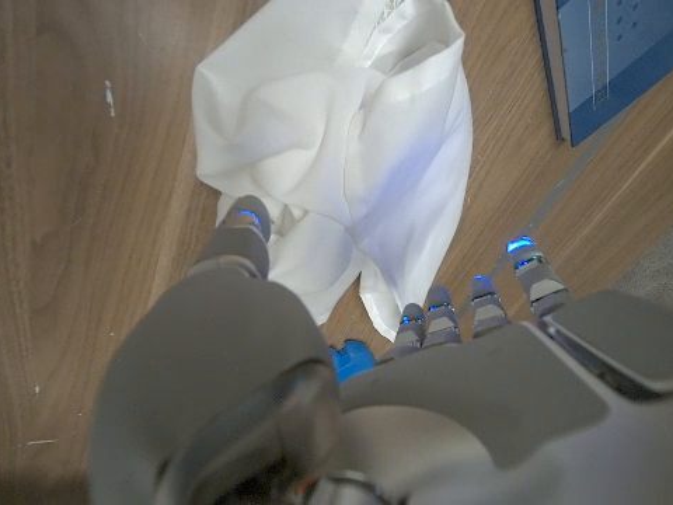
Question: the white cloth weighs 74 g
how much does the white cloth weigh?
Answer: 74 g

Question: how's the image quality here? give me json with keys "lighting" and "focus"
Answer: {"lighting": "fairly even indoor light with a bluish glow on part of the scene", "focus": "a bit soft and grainy but mostly clear"}

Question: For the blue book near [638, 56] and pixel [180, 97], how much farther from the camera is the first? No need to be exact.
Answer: about 4 cm

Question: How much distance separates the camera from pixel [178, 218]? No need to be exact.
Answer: about 25 cm

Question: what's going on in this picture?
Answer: a grey robotic hand with glowing blue fingertips is reaching over a crumpled white cloth on a wooden surface, with a blue book-like object at the upper right and a bit of something blue under the hand.

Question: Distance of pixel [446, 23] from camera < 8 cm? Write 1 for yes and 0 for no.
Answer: 0

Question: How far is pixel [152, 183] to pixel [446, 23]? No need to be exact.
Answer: about 21 cm

